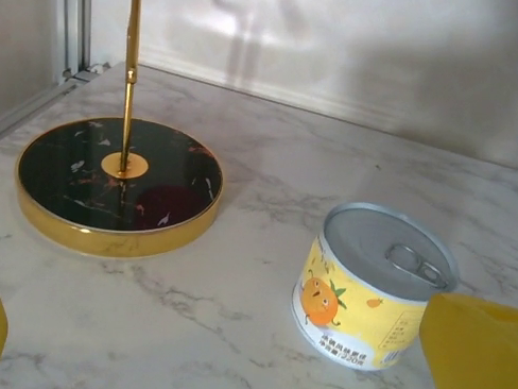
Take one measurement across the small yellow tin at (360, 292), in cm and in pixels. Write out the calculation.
Physical size: about 9.5 cm
Endpoints: (318, 351), (413, 221)
Size in the image = sqrt((413 - 318)^2 + (351 - 221)^2) = 161 px
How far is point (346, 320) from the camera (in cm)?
21.6
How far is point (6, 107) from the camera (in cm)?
45.6
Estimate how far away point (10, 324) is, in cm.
22.0
